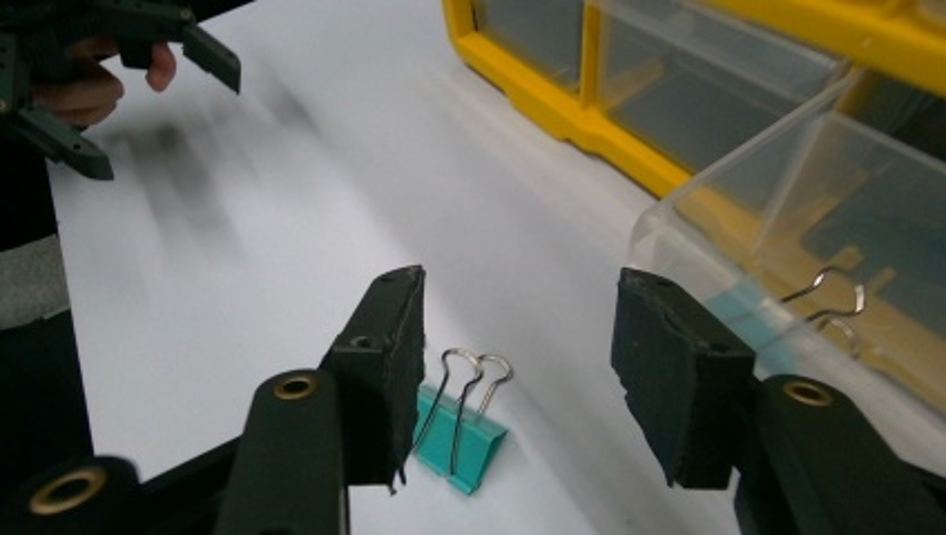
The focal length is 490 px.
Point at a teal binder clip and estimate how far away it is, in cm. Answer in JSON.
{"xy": [458, 438], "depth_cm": 18.9}
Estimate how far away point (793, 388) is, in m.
0.067
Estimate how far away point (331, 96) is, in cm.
36.5
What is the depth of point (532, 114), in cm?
31.1
